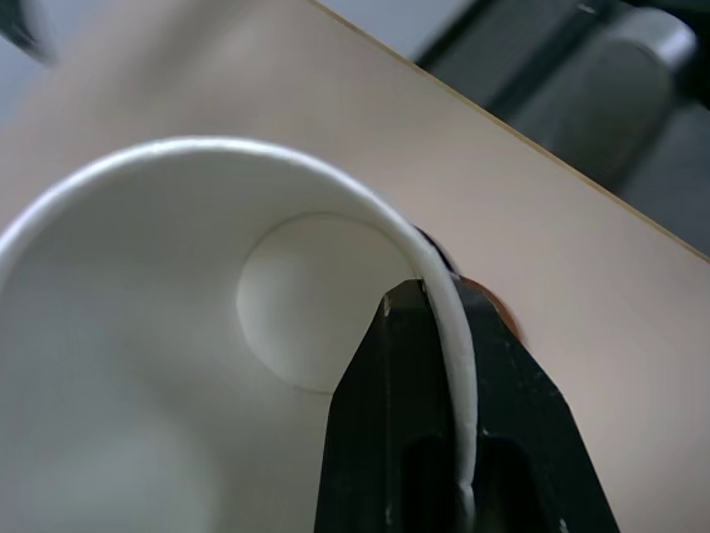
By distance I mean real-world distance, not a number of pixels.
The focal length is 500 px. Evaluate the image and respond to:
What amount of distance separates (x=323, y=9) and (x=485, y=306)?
444 millimetres

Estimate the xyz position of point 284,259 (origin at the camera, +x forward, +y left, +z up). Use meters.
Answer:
(0.122, 0.017, 0.002)

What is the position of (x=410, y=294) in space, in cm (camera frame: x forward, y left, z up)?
(7.4, -0.8, -0.4)

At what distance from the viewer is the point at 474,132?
332 millimetres

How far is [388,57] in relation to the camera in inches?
15.23

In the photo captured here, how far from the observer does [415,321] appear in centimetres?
6.9

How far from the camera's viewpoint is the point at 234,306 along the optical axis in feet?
0.413

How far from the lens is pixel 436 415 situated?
0.190 feet

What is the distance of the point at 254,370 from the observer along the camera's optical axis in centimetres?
12.6

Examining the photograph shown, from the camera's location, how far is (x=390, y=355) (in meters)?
0.065

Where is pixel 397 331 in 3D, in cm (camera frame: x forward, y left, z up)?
(6.8, -0.6, -0.9)

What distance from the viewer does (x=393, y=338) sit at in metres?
0.067

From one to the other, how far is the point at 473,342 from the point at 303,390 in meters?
0.071

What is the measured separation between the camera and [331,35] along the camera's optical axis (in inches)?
16.72
